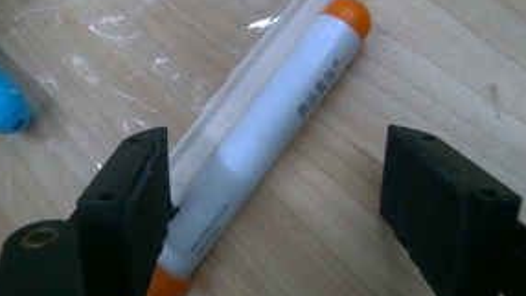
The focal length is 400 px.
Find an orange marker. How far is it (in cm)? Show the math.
Position in the image: (260, 136)
Endpoints: (210, 160), (253, 191)
Apparent size = √((253 − 210)² + (191 − 160)²) = 53 px
True size ≈ 1.4 cm
Distance from the camera = focal length × true size ÷ apparent size = 400 × 1.4 ÷ 53 = 10.6 cm
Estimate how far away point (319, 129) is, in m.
0.118
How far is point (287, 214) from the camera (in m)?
0.113
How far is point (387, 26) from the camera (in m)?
0.121
